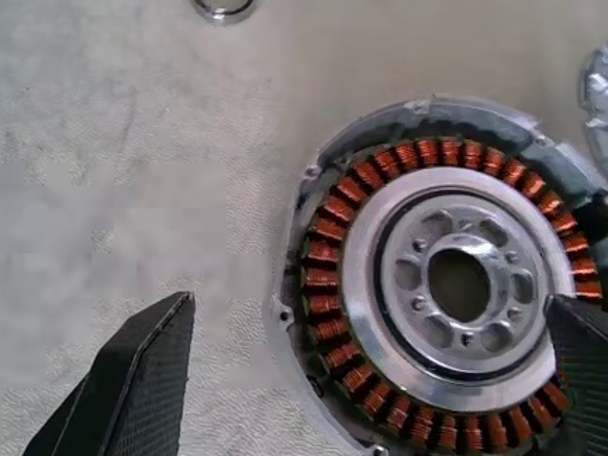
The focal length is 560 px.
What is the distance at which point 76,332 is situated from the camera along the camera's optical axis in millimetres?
133

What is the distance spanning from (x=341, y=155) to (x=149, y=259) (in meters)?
0.058

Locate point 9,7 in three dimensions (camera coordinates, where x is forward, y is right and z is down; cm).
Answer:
(15.5, -8.2, -6.2)

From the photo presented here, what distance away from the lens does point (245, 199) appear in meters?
0.152

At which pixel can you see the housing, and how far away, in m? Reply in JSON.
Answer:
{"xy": [451, 296], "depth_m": 0.148}

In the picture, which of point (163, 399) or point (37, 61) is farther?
point (37, 61)

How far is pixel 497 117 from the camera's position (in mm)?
158

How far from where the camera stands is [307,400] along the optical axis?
0.132m

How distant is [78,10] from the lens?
0.160m

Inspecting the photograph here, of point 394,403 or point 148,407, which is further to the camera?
point 394,403

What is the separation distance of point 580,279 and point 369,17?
10.4cm

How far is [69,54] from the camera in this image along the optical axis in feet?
0.507

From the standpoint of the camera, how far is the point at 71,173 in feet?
0.474

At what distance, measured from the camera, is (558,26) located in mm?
198

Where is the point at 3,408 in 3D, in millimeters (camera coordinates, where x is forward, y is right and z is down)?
(125, -68, 41)

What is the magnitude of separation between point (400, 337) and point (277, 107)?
0.075 m

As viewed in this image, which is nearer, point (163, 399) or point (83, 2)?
point (163, 399)

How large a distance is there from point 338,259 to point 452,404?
0.044 m
